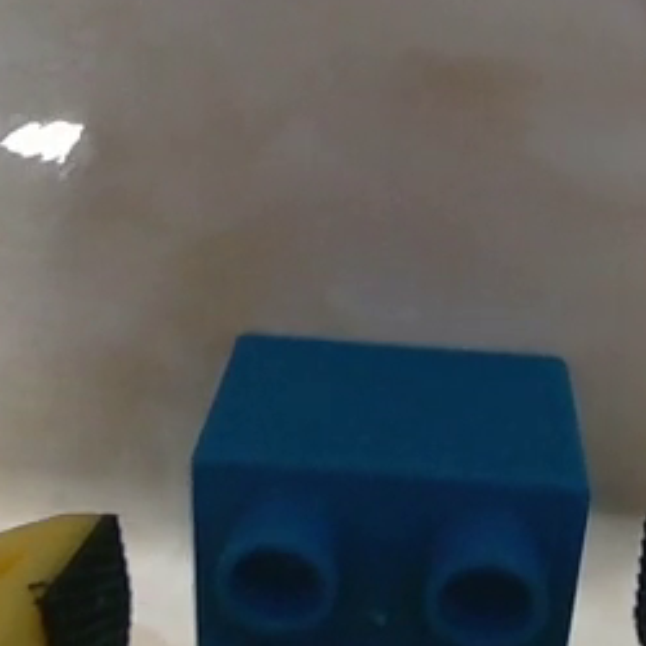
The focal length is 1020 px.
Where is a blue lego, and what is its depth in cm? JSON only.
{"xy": [386, 572], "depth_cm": 8.3}
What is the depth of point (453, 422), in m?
0.09
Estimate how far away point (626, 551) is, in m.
0.10
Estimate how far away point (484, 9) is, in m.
0.09
